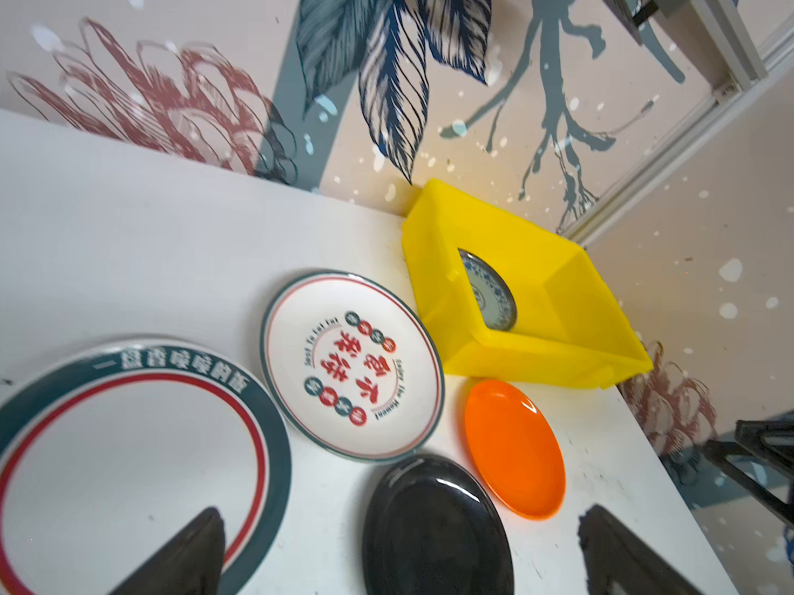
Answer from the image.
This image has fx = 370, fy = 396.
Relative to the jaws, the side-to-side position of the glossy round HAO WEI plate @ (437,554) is 3 centimetres to the right.
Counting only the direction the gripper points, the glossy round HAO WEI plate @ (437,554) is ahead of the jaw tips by 13 centimetres.
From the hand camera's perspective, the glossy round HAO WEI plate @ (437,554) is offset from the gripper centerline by 23 centimetres down.
